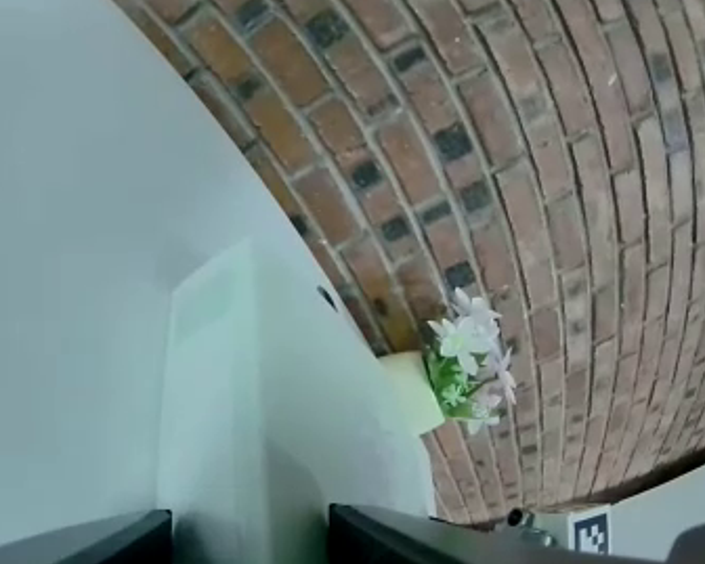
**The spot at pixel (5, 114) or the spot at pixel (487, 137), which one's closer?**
spot at pixel (5, 114)

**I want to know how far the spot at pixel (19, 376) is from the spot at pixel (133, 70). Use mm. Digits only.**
313

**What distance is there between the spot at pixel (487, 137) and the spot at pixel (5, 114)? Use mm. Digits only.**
473

